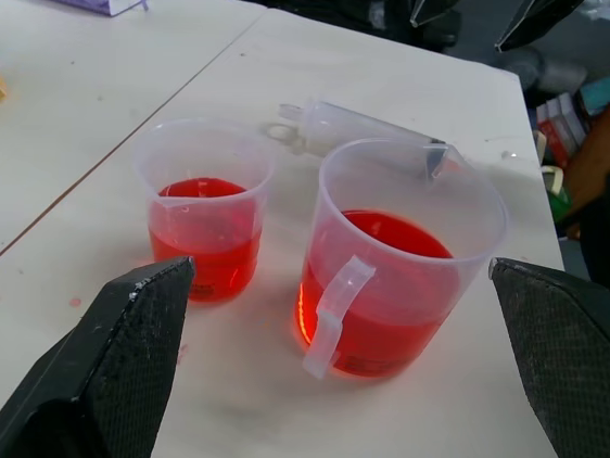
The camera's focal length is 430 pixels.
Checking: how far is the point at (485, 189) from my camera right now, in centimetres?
22.0
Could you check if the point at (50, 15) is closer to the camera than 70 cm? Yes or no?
Yes
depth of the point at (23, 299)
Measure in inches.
9.5
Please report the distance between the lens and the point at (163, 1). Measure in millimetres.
612
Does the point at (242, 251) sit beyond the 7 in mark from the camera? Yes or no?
Yes
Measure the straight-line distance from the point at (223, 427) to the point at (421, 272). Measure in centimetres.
12.5
